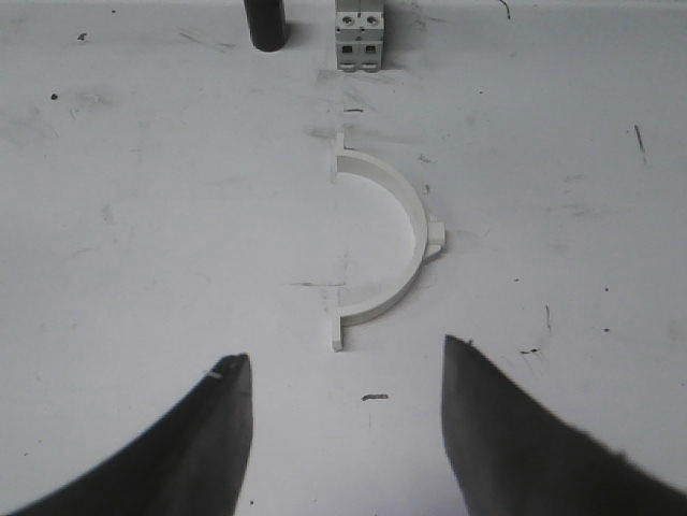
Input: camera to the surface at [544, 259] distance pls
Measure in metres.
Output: 0.353
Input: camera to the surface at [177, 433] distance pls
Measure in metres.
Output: 0.081
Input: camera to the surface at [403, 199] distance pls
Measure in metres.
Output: 0.372
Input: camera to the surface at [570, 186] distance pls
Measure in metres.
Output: 0.379
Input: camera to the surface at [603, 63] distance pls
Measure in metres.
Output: 0.431
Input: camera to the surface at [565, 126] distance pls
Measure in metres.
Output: 0.403
